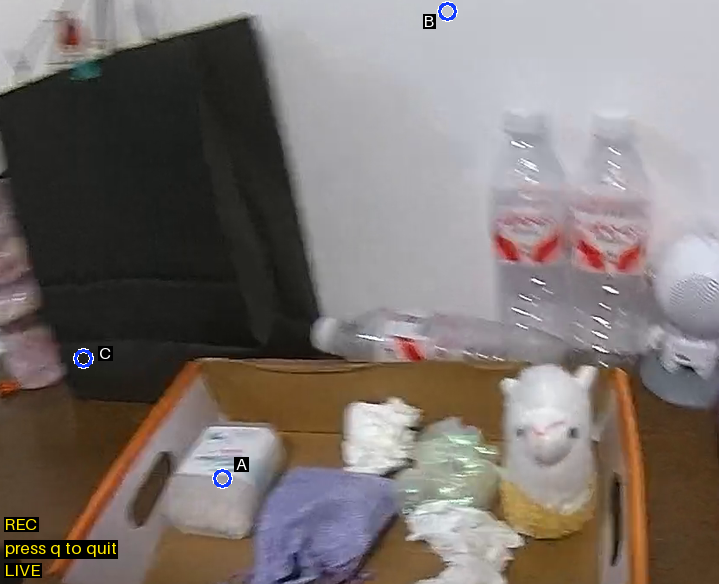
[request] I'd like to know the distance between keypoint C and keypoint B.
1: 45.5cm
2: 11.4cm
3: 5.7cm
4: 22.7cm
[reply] 1
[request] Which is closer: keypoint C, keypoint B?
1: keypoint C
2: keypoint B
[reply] 2
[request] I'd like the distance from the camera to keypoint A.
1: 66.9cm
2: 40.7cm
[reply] 2
